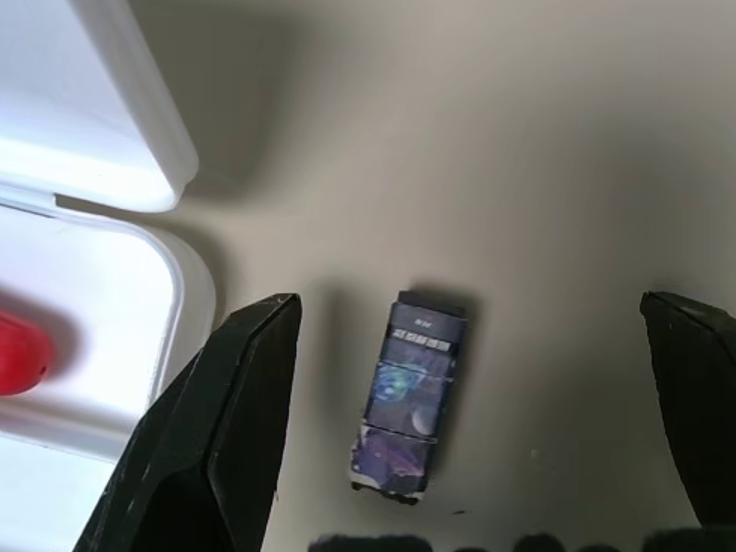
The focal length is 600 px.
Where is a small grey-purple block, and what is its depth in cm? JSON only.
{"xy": [408, 390], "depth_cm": 12.2}
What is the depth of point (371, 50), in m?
0.134
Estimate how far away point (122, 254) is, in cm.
12.7
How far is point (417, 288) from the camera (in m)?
0.133
